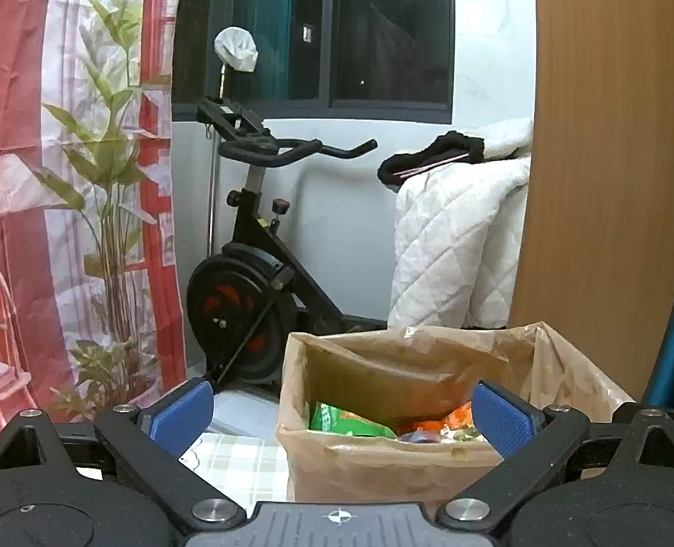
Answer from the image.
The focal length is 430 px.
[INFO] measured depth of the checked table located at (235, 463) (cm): 54.0
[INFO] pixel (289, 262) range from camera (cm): 130.8
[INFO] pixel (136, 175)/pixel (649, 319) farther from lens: pixel (136, 175)
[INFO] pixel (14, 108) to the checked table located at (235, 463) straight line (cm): 78.4
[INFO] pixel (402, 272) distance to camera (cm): 96.6
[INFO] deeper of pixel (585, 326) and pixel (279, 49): pixel (279, 49)
